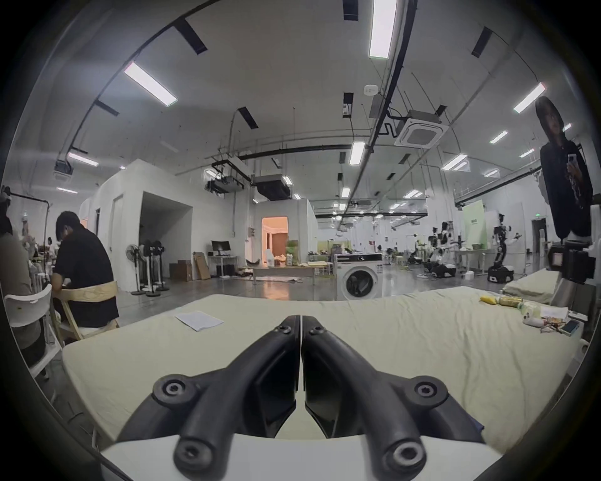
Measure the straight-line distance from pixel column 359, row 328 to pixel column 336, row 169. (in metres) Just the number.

9.22

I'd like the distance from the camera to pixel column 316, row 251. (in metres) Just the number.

7.98

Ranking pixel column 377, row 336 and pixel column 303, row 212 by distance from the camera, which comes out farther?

pixel column 303, row 212

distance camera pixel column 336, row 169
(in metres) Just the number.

8.75

